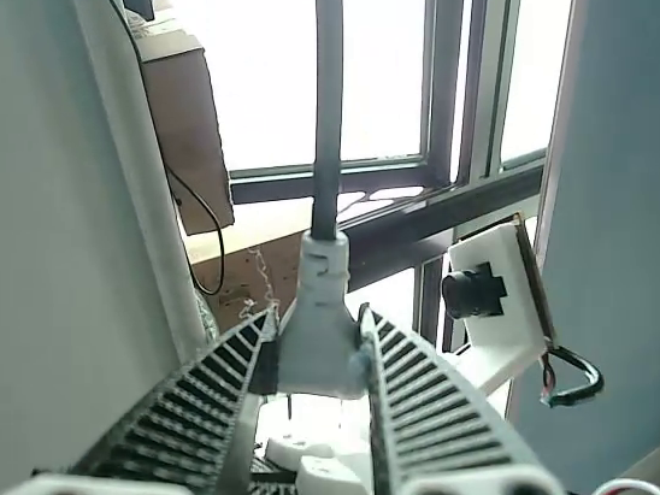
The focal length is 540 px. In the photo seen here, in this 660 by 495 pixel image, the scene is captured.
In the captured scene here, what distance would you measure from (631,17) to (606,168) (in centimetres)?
15.6

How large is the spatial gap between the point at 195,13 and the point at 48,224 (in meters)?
0.390

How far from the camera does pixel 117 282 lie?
48.5 cm

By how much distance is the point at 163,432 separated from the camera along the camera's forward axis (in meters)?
0.088

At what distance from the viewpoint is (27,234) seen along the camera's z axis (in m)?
0.429

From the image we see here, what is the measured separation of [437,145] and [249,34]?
1.088 ft

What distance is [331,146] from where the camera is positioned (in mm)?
118

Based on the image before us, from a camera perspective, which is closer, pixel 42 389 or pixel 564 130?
pixel 42 389

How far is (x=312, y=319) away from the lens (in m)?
0.127

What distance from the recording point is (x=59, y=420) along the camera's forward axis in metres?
0.529

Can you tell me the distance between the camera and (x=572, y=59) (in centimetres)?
57.0

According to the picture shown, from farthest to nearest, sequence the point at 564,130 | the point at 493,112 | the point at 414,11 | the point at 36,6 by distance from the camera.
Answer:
the point at 493,112
the point at 414,11
the point at 564,130
the point at 36,6

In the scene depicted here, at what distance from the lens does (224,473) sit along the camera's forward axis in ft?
0.281

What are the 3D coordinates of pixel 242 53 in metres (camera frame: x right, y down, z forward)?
(-0.120, -0.265, 0.746)

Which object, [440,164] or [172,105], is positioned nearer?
[172,105]

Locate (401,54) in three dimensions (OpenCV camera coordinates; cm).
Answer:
(10.5, -28.3, 80.4)

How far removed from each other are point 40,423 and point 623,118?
67.5 cm

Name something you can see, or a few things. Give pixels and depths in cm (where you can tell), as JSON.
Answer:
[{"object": "white two-prong plug", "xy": [323, 352], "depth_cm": 12.7}, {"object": "window", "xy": [393, 69]}]
